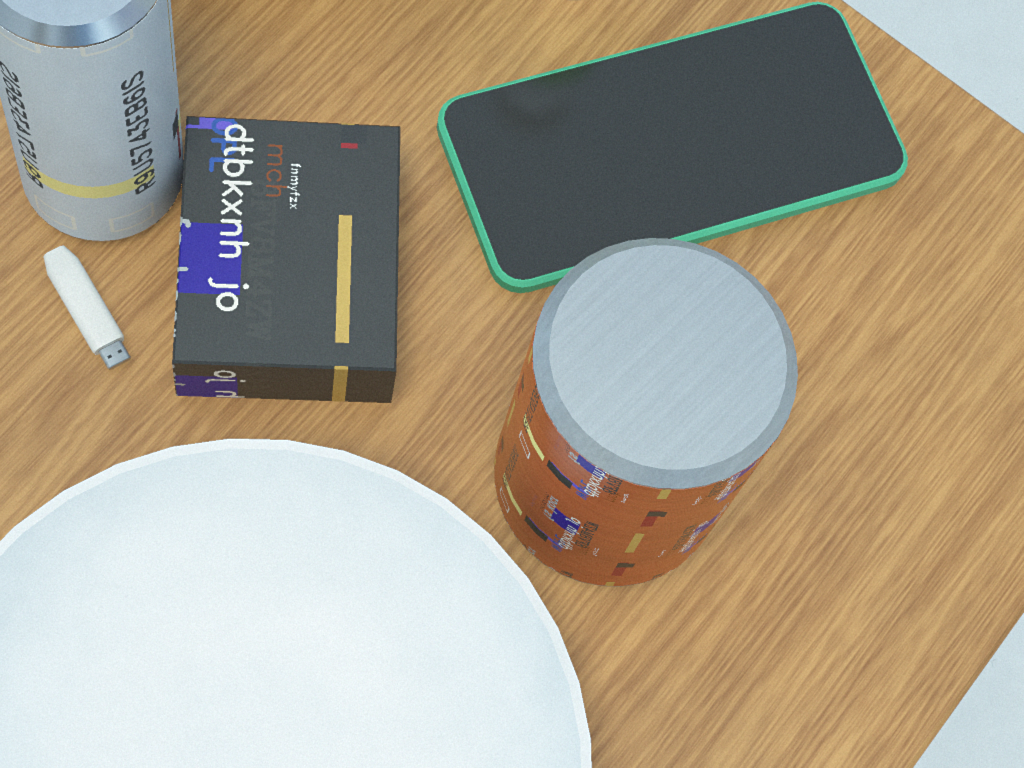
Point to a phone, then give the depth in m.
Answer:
(670,142), 0.695 m

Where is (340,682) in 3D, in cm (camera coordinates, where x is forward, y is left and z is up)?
(62.1, 5.2, -9.1)

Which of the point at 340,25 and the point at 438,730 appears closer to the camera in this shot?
the point at 438,730

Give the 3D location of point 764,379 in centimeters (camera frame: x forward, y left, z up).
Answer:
(55.7, -6.9, 0.1)

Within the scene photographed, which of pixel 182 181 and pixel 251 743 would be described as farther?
pixel 182 181

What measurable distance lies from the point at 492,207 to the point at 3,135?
0.16 metres

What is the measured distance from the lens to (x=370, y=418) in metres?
0.66

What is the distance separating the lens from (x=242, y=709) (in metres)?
0.61

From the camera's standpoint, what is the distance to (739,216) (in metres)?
0.69

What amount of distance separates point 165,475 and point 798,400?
8.37 inches

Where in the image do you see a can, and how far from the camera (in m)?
(641, 409), 0.550 m

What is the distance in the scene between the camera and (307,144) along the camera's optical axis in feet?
2.15

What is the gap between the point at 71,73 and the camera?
22.04 inches

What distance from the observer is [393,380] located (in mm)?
639

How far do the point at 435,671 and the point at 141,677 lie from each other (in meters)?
0.09

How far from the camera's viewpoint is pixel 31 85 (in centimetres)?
57.1

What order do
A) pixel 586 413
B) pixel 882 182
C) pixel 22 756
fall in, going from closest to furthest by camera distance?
pixel 586 413 < pixel 22 756 < pixel 882 182

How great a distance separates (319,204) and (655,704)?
19.0 centimetres

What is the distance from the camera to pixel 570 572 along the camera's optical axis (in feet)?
2.08
